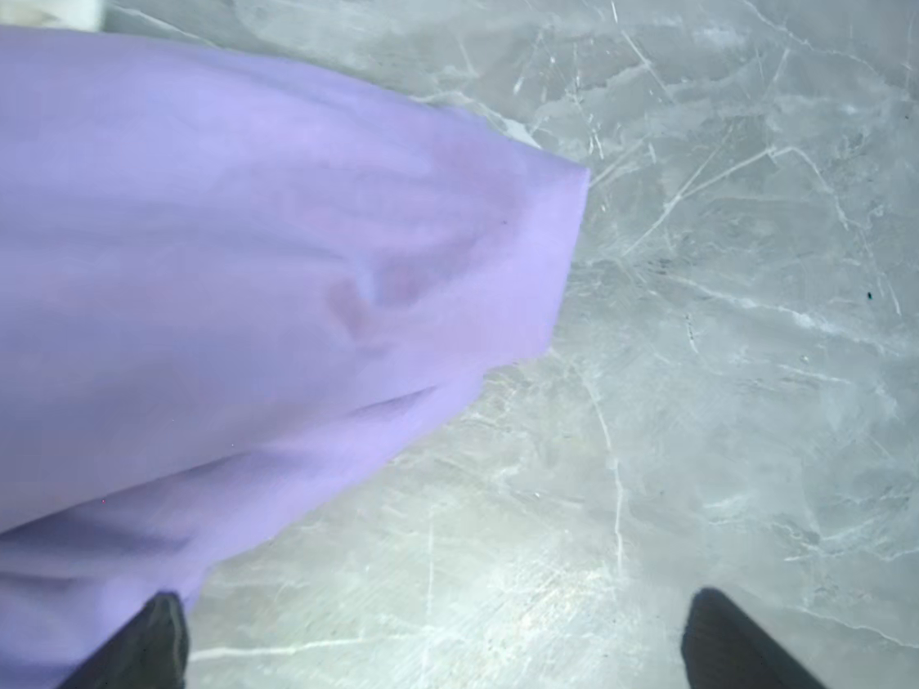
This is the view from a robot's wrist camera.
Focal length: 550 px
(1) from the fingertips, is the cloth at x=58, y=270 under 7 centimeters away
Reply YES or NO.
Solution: NO
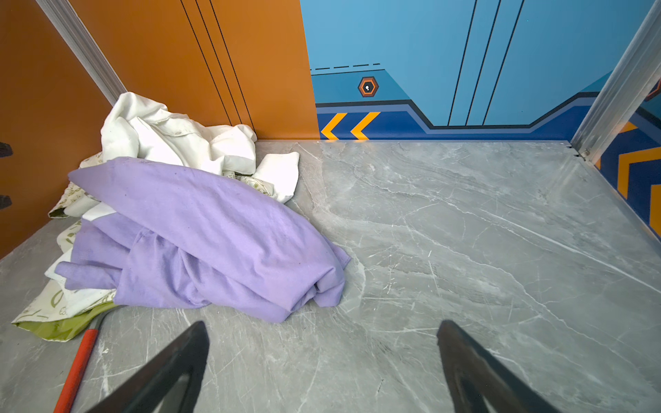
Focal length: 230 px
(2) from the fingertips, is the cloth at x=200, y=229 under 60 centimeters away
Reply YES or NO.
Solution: YES
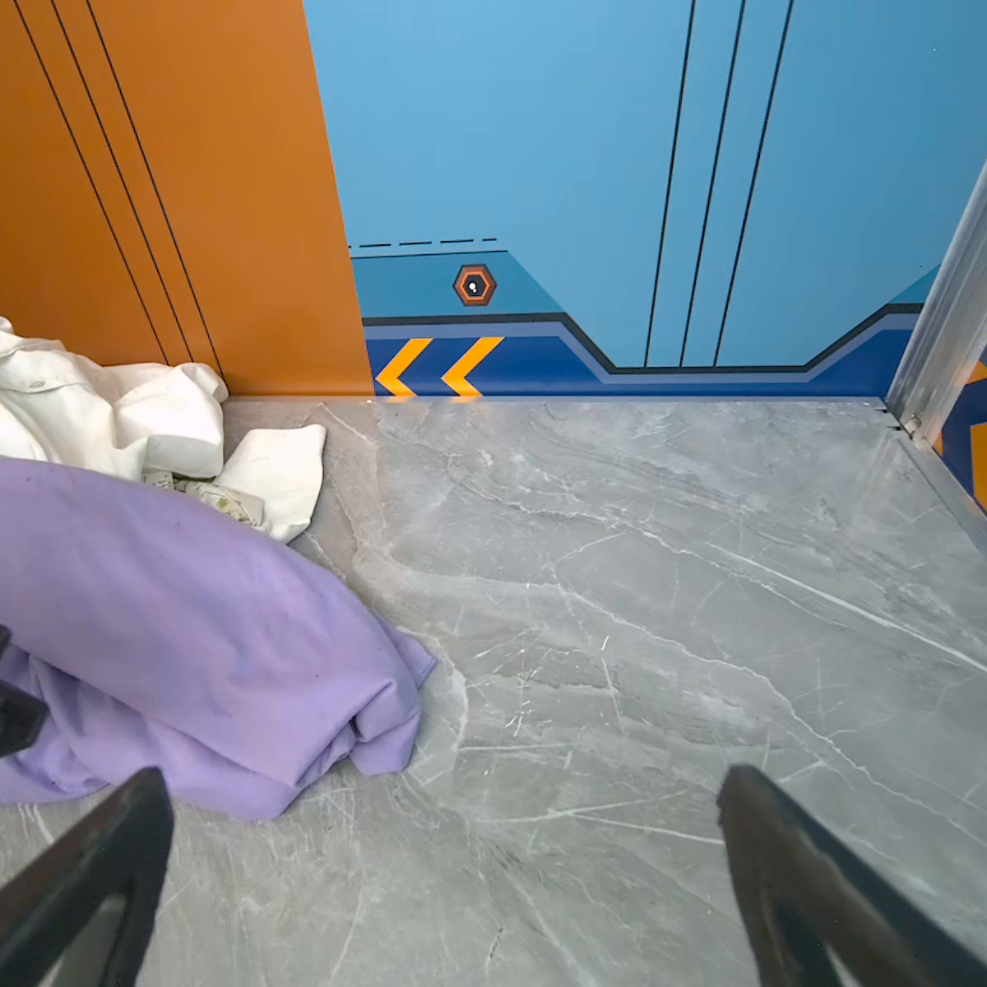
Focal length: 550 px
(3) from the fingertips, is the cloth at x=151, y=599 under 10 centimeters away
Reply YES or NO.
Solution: NO
